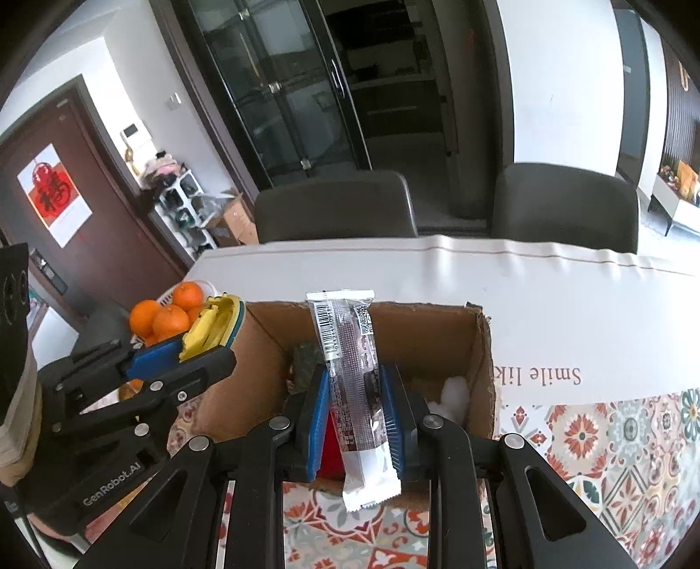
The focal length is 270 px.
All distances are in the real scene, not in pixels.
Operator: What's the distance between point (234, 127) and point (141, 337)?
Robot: 1.39 metres.
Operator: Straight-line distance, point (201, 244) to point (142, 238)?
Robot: 0.49 metres.
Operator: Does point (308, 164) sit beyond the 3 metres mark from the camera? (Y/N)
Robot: N.
